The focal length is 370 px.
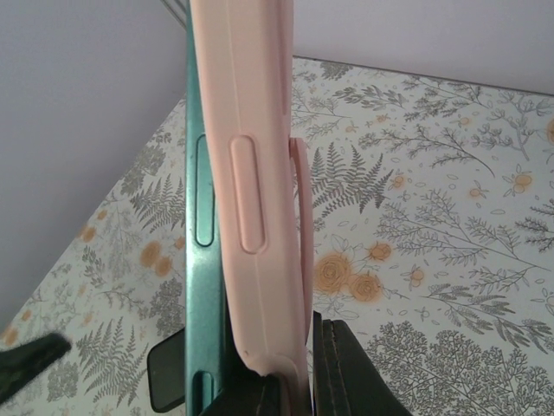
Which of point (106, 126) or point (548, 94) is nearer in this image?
point (548, 94)

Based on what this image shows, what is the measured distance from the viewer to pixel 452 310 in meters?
0.311

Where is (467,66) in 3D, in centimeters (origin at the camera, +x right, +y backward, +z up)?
(21.0, -39.8, 15.7)

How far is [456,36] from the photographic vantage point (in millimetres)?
371

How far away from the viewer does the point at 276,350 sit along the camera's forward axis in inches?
2.43

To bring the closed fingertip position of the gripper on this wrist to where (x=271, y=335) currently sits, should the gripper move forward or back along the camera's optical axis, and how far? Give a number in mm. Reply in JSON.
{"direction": "back", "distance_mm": 34}

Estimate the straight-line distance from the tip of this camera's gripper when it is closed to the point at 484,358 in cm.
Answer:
26.0

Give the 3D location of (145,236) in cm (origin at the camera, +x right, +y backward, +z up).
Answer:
(-19.8, -57.5, -4.3)

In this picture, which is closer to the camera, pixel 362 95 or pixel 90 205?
pixel 362 95

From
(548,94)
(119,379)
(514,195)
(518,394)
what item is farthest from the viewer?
(119,379)

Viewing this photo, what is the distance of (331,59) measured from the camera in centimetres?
55.1

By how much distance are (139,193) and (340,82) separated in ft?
1.224

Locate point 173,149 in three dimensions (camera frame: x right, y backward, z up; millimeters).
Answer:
(-176, -646, 100)

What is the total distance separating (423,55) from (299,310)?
1.465ft

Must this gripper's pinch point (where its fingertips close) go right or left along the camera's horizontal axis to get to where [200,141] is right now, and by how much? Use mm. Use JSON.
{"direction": "left", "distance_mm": 21}

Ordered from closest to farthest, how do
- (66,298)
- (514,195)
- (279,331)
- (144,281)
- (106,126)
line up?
(279,331)
(514,195)
(144,281)
(66,298)
(106,126)

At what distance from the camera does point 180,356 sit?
42.4cm

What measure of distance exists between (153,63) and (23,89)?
21.6cm

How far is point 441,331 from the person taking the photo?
30.9 centimetres

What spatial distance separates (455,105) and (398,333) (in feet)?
0.840

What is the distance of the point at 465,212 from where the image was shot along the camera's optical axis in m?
0.344

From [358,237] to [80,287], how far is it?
45.6 centimetres

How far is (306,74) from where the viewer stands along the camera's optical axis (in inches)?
22.02

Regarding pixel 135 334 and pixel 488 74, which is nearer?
pixel 488 74

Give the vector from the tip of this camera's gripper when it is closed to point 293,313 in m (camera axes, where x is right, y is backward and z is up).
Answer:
(-0.004, 0.034, 0.018)

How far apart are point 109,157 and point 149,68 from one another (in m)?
0.182

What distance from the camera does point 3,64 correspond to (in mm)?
569
